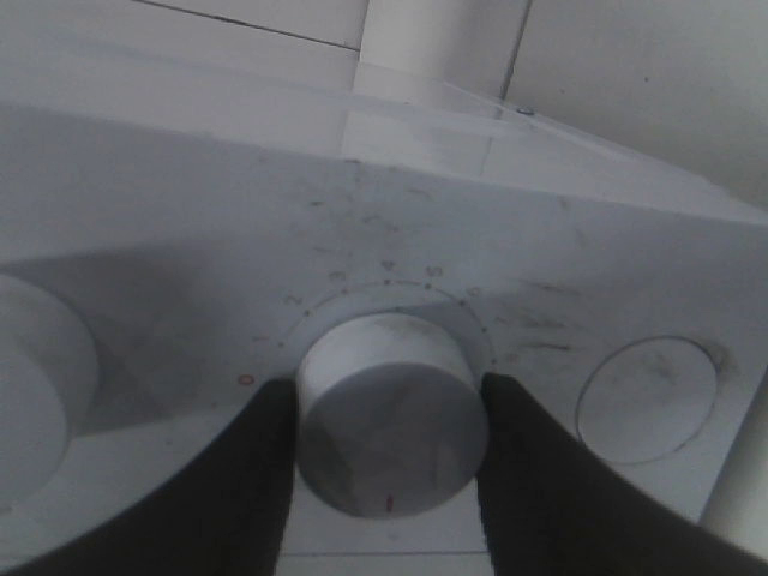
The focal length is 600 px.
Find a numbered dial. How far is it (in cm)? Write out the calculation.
Pixel: (390, 361)
Opposite edges: (392, 312), (392, 516)
Span in the image = 516 - 312 = 204 px
Real span ~ 3.8 cm
Depth = focal length * real span / span in the image = 600 * 3.8 / 204 = 11.2 cm
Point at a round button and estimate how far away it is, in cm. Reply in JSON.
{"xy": [655, 402], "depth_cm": 14.0}
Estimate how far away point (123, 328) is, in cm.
11.1
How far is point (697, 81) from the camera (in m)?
0.205
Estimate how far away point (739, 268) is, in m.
0.131
